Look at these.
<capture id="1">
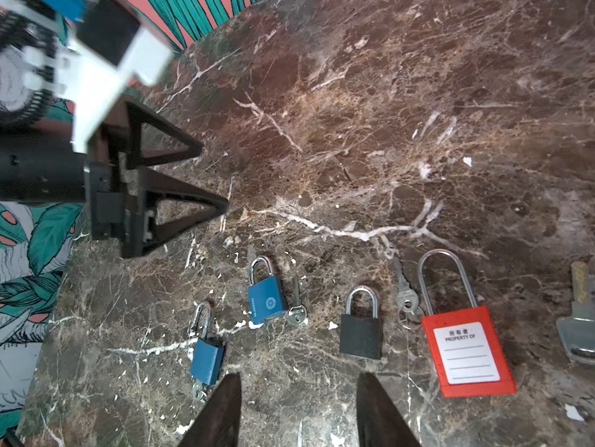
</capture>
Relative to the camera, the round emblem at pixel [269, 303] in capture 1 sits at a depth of 25.9 cm.
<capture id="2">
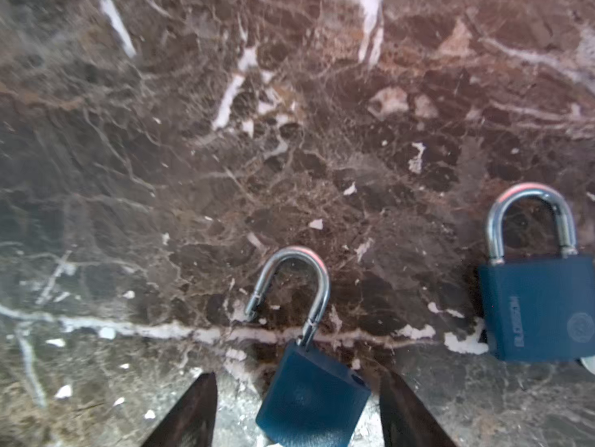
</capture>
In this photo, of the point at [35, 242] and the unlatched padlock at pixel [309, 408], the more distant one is the point at [35, 242].
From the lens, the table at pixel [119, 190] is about 13.2 cm away.
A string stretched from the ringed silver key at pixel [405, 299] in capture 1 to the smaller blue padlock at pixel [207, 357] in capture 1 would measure 20.6 cm.
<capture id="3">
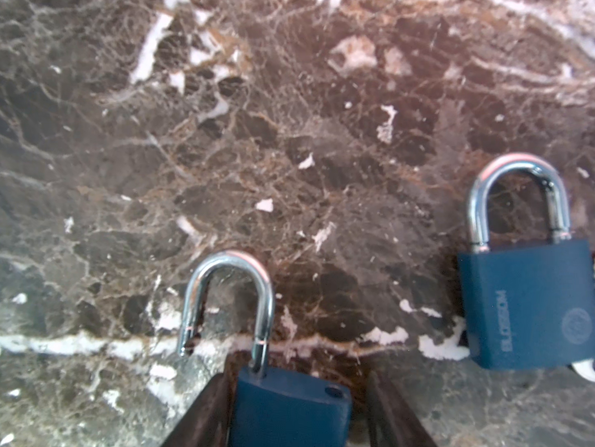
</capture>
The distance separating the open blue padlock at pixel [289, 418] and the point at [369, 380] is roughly 2.7 cm.
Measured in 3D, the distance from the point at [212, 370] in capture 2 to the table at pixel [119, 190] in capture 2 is 9.2 cm.
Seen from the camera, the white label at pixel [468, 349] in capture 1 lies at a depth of 16.4 cm.
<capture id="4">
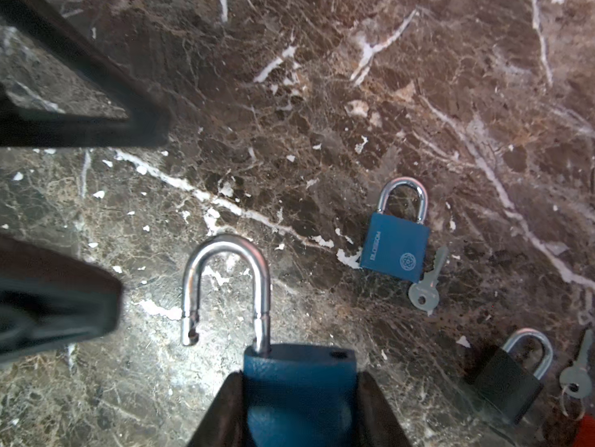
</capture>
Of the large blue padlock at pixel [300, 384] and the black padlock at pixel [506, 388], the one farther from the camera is the black padlock.
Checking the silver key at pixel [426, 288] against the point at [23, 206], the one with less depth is the silver key at pixel [426, 288].
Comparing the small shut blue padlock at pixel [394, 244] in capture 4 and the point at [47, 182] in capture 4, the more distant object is the point at [47, 182] in capture 4.
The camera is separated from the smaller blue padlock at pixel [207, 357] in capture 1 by 28.3 cm.
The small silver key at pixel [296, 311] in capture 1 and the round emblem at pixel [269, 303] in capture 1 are 2.6 cm apart.
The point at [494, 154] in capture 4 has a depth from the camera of 18.9 cm.
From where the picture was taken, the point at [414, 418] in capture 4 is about 16.9 cm away.
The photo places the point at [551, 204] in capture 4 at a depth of 18.2 cm.
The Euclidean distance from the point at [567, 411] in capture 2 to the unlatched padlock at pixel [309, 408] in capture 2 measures 10.5 cm.
